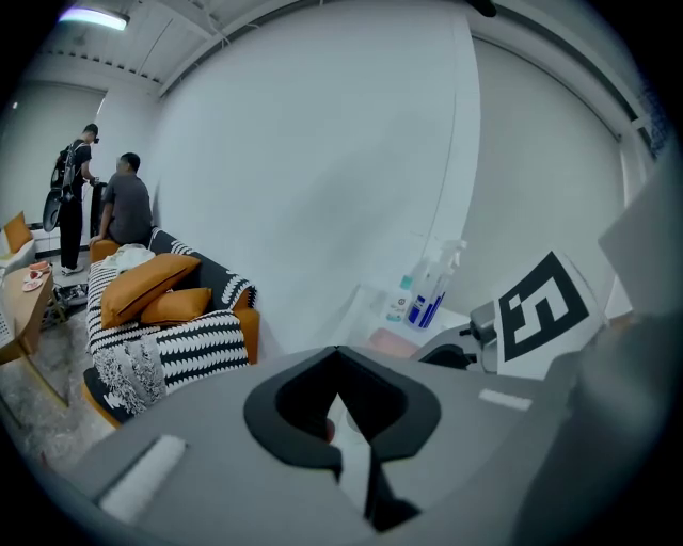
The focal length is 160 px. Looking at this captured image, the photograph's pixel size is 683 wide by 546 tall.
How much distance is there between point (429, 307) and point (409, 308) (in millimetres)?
55

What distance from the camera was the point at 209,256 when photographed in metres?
0.75

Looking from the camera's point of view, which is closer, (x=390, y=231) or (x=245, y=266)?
(x=390, y=231)

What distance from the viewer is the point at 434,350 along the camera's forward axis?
14.4 centimetres

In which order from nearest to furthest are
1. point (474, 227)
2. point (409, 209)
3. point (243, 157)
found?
point (409, 209), point (474, 227), point (243, 157)

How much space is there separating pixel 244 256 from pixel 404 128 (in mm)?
787

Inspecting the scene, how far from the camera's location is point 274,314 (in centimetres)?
65.5

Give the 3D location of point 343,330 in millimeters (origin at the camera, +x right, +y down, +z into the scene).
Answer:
(10, 105, 269)

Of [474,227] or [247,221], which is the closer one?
[474,227]

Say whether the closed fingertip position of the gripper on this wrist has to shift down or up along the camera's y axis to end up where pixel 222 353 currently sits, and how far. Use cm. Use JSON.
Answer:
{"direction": "down", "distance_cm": 23.1}

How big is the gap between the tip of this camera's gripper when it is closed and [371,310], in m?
0.34

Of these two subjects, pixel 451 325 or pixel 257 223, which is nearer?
pixel 451 325

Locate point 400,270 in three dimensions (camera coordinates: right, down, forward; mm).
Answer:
(195, 3, 475)

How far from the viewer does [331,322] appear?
576 millimetres

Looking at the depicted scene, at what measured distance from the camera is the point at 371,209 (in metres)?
0.47

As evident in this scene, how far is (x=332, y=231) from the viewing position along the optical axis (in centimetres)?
52.1

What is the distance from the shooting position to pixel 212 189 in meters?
0.68

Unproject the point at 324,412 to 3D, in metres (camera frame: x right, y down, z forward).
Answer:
(-0.008, 0.095, 0.086)

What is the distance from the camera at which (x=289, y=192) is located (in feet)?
1.80

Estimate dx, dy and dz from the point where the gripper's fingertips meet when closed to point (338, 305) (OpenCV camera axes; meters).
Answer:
(-0.002, 0.073, 0.445)

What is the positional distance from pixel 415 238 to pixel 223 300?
0.78m

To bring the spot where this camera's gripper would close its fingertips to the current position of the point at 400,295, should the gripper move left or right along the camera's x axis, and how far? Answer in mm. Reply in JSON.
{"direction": "right", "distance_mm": 146}

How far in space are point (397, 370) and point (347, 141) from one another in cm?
62.1

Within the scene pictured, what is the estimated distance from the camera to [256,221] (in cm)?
61.2

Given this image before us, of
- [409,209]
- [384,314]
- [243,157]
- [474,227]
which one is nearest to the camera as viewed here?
[384,314]

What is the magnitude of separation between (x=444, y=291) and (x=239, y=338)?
0.68 meters

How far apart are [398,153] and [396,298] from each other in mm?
435
